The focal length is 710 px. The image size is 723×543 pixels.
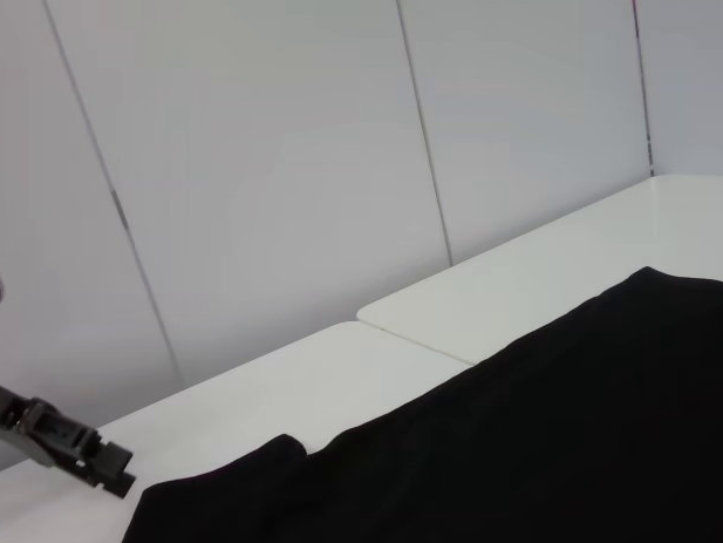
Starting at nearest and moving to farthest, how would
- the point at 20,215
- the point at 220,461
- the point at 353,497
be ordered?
the point at 353,497
the point at 220,461
the point at 20,215

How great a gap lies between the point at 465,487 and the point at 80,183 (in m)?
0.52

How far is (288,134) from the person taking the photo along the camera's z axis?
849 millimetres

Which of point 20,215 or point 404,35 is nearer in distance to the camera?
point 20,215

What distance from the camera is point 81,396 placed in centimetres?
79.4

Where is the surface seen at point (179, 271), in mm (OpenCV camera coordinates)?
(-209, 0, 822)

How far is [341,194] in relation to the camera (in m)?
0.89

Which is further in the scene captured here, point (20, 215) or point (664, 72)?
point (664, 72)

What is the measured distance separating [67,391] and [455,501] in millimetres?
490

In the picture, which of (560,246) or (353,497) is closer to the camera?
(353,497)

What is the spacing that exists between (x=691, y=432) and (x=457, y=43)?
0.60m

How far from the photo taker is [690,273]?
2.452 feet

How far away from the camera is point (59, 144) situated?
745 millimetres

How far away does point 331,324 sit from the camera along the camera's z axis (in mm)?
917

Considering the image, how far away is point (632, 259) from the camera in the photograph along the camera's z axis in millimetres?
823

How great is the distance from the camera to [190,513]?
545mm

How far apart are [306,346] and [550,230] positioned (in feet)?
1.32

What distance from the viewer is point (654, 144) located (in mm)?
1088

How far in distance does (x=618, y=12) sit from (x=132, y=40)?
66.5 cm

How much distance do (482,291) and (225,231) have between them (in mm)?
313

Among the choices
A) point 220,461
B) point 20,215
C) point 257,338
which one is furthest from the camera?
point 257,338

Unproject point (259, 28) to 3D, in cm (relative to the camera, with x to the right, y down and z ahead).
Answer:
(-11.5, -27.4, 81.0)

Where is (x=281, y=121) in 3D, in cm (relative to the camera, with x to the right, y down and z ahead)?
(-9.4, -17.7, 84.2)
